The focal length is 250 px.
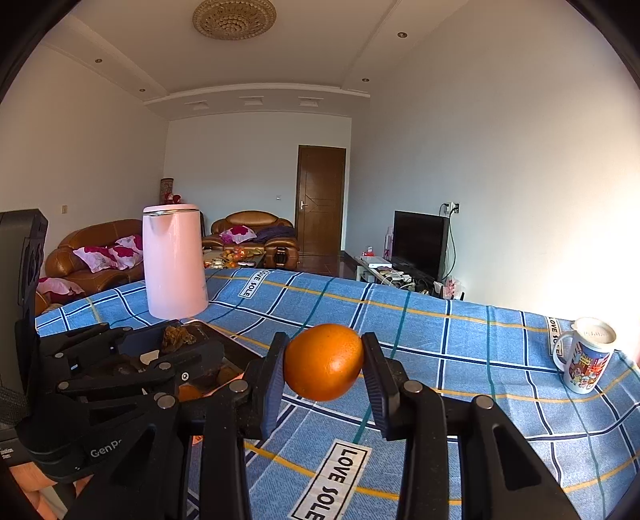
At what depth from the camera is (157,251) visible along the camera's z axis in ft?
1.23

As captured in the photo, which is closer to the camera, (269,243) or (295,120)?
(269,243)

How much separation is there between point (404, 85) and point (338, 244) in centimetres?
314.5

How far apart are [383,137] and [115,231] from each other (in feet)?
11.71

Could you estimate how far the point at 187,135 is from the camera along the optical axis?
3.54 meters

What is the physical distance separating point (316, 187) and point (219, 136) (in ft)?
6.85

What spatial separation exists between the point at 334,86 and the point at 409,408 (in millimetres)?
4093

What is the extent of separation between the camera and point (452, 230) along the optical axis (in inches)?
62.82

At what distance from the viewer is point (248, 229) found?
358.1 centimetres

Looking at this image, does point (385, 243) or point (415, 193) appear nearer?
point (415, 193)

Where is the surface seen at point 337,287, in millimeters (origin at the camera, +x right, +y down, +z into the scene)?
(29, 23, 472)

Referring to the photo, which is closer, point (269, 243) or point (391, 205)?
point (391, 205)

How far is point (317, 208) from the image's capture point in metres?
4.45

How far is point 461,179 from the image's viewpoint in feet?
4.75

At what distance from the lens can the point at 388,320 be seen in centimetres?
40.0

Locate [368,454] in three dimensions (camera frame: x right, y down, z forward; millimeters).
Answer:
(42, 166, 181)

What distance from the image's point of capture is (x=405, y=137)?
86.14 inches

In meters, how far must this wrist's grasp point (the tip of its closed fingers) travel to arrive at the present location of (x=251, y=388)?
0.06

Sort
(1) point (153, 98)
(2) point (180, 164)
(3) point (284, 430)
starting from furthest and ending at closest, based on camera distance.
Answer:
(2) point (180, 164) → (1) point (153, 98) → (3) point (284, 430)

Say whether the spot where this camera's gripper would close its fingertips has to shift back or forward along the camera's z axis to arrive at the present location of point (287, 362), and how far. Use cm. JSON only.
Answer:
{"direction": "back", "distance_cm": 3.0}

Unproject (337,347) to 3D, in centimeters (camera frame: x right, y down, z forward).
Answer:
(0.6, 3.0, 10.0)

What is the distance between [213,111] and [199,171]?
1.20 meters

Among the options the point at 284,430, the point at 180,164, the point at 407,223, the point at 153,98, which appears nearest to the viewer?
the point at 284,430

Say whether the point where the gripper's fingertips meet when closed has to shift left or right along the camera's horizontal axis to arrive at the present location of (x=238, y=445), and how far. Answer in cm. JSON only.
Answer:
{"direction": "left", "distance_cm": 2.3}

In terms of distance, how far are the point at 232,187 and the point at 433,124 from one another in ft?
11.40

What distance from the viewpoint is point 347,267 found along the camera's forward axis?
398.7 centimetres

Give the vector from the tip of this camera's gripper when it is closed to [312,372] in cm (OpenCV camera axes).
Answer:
(-0.5, 0.3, -3.5)
